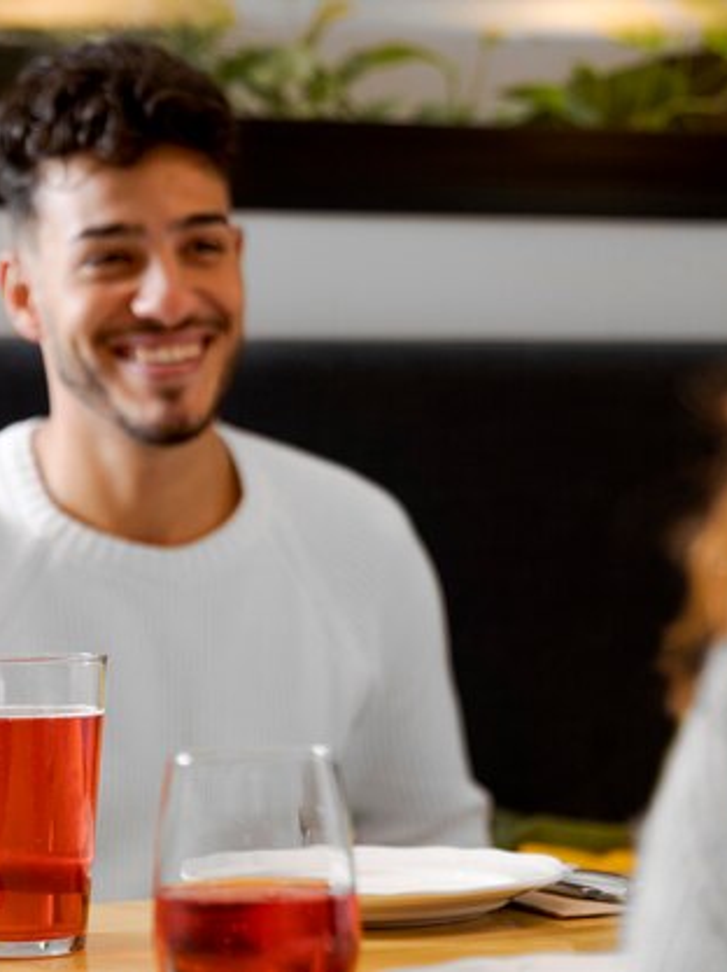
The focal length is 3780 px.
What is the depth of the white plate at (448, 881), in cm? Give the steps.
Endpoints: (355, 872), (566, 872)
Actual size: about 10.0 cm
Apparent size = 566 - 355 = 211 px
Depth = focal length * actual size / apparent size = 3780 * 10.0 / 211 = 179.1 cm
